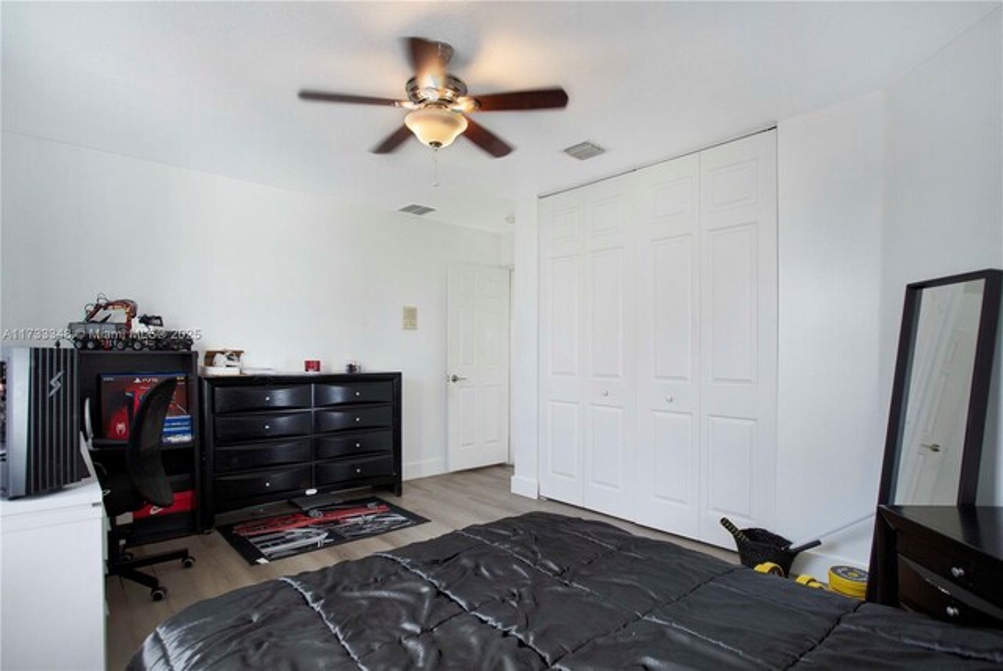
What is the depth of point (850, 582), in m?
2.438
